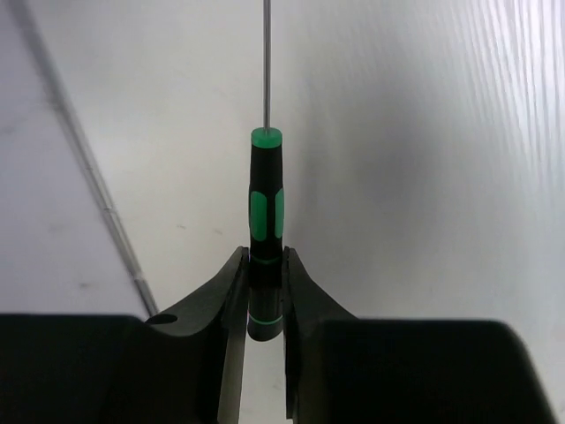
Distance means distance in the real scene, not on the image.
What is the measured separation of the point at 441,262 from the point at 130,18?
0.806ft

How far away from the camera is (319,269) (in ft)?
0.758

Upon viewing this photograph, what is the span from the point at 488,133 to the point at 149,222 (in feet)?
0.792

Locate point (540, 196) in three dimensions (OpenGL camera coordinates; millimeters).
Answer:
(125, 10, -165)

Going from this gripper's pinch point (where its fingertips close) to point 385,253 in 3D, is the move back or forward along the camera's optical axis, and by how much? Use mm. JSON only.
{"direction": "forward", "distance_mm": 58}

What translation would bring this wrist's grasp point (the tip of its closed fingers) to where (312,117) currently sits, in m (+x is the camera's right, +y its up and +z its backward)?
(0.023, 0.073, -0.047)

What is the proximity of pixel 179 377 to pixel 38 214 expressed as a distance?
0.364 m

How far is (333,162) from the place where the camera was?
20.1 centimetres

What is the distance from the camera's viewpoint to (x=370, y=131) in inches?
7.34

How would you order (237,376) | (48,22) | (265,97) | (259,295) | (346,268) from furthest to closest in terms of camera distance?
(48,22) > (346,268) > (265,97) > (259,295) > (237,376)

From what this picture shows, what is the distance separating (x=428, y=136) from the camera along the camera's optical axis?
0.176 m

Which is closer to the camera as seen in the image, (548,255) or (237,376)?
(237,376)

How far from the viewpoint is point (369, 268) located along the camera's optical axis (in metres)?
0.216

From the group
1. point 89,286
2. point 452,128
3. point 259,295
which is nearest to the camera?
point 259,295

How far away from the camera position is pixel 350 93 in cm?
18.4

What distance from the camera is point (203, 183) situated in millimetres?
244

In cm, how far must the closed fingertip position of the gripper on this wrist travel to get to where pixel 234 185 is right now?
9.7

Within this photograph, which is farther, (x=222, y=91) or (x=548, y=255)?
(x=222, y=91)

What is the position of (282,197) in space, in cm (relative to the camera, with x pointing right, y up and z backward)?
(0.0, 0.7, -11.9)

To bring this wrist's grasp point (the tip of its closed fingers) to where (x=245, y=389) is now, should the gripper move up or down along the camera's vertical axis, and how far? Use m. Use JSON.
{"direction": "down", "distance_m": 0.137}

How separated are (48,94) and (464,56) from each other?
0.967 feet

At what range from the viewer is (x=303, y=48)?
0.607 ft

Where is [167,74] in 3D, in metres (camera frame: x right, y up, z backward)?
(-0.076, 0.093, -0.225)

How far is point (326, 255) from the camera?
225mm

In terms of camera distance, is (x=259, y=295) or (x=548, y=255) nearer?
(x=259, y=295)

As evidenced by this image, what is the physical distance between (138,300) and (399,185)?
25.5 cm

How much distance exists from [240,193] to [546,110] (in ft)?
0.560
